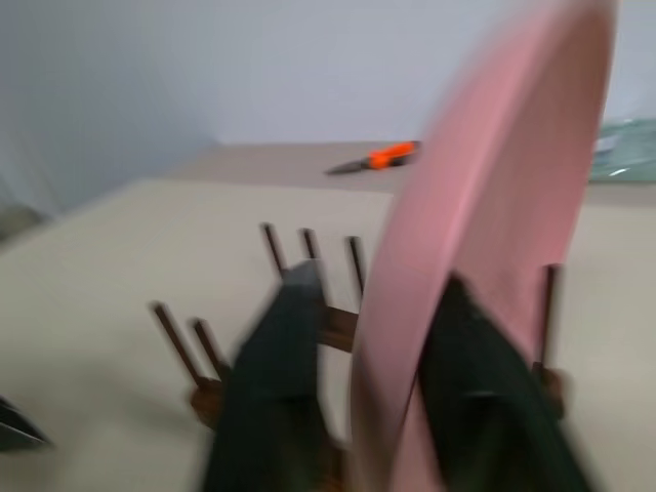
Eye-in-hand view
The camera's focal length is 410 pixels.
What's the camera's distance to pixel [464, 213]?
6.6 centimetres
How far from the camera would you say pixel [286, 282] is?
8.2 centimetres
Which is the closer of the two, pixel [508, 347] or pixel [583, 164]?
Pixel [508, 347]
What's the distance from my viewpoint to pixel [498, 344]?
6.3 centimetres
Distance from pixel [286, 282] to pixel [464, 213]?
3.7 centimetres
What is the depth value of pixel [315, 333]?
6.5 centimetres
